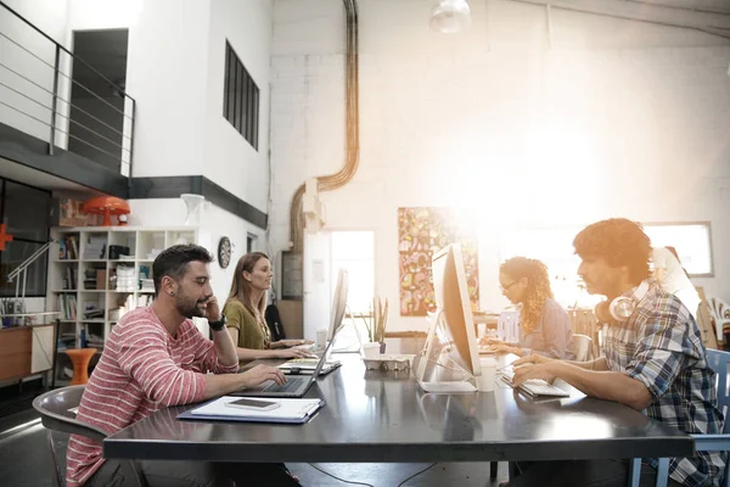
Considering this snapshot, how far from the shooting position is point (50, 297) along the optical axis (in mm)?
5273

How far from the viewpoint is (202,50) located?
210 inches

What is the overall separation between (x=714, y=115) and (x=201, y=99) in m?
7.33

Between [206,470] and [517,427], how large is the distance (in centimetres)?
81

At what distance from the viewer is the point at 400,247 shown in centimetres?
704

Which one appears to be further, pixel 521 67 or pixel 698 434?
pixel 521 67

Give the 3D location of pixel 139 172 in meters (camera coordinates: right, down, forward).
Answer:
(-2.58, -0.81, 5.41)

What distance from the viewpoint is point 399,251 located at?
277 inches

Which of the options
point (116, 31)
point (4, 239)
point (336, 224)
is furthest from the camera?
point (336, 224)

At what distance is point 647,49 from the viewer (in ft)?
23.9

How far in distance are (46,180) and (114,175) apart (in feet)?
2.14

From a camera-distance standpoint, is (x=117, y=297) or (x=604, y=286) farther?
(x=117, y=297)

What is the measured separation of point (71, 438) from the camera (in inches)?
52.7

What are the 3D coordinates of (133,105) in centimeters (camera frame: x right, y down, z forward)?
(-269, -160, 548)

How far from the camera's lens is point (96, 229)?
5.14m

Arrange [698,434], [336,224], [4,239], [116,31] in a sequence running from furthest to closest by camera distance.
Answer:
[336,224]
[116,31]
[4,239]
[698,434]

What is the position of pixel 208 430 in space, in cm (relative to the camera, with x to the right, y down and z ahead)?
(-34, 41, 103)

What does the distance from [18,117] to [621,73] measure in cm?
812

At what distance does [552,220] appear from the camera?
6945mm

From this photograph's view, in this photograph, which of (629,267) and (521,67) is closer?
(629,267)

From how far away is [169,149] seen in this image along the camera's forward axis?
5.37 m

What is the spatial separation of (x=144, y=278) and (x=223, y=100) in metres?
2.34

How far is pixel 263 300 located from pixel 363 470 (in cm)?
113
